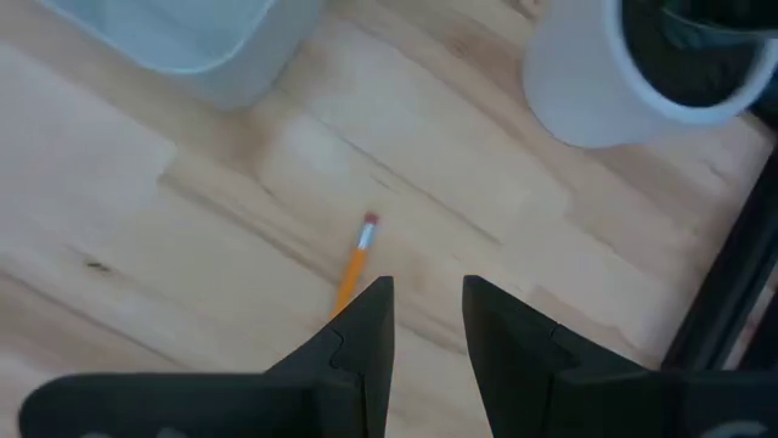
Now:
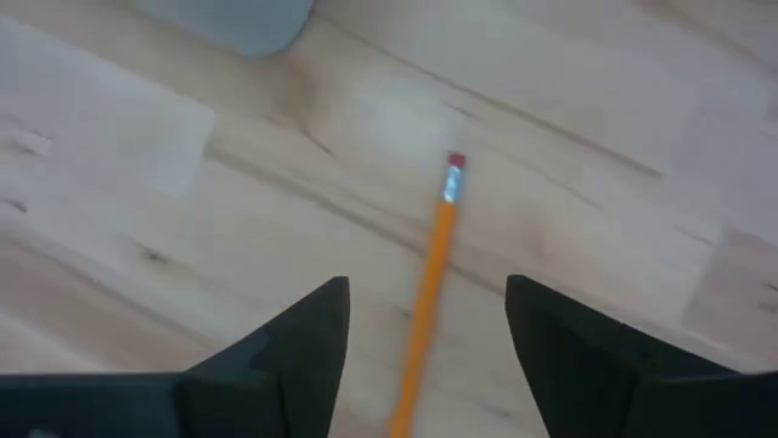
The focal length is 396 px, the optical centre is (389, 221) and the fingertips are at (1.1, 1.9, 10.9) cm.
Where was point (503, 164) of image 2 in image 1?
[404, 225]
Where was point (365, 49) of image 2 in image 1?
[310, 118]
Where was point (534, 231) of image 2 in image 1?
[416, 274]
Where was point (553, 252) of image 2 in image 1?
[429, 289]
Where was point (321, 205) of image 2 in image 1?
[261, 238]
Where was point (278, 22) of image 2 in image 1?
[243, 84]
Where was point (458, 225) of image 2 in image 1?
[367, 267]
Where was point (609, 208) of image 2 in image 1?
[468, 263]
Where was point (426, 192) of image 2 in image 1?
[344, 239]
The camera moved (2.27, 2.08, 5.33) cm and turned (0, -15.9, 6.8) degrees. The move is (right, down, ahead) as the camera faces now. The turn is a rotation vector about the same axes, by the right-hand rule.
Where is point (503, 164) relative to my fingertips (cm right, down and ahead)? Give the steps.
Same point in image 1: (404, 225)
Lens distortion: small
With the camera's turn undone = (404, 225) rotated by (0, 15.9, -6.8) degrees = (518, 217)
Disparity in y = 217 - 164 = 53 px
Pixels from centre = 217 - 221 = -4 px
Depth = (focal length × move down - pixels from centre × move ahead) / disparity = (396 × 2.08 - (-4) × 5.33) / 53 = (823.68 - (-21.32)) / 53 = 845 / 53 = 15.9 cm
Right of the camera = (x - centre x) × depth / focal length = (503 - 389) × 15.9 / 396 = 4.6 cm
Down from the camera = (y - centre y) × depth / focal length = (164 - 221) × 15.9 / 396 = -2.3 cm
From the fingertips = (right, down, depth) - fingertips = (4.6, -2.3, 15.9) - (1.1, 1.9, 10.9) = (3.5, -4.2, 5.0) cm
Between the fingers? no
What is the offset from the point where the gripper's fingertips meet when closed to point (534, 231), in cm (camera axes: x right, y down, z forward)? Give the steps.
Same point in image 1: (416, 274)
Lens distortion: small
With the camera's turn undone = (416, 274) rotated by (0, 15.9, -6.8) degrees = (538, 267)
Disparity in y = 267 - 231 = 36 px
Pixels from centre = 267 - 221 = 46 px
Depth = (focal length × move down - pixels from centre × move ahead) / disparity = (396 × 2.08 - 46 × 5.33) / 36 = (823.68 - 245.18) / 36 = 578.5 / 36 = 16.1 cm
Right of the camera = (x - centre x) × depth / focal length = (534 - 389) × 16.1 / 396 = 5.9 cm
Down from the camera = (y - centre y) × depth / focal length = (231 - 221) × 16.1 / 396 = 0.4 cm
From the fingertips = (right, down, depth) - fingertips = (5.9, 0.4, 16.1) - (1.1, 1.9, 10.9) = (4.8, -1.5, 5.2) cm
Between the fingers? no
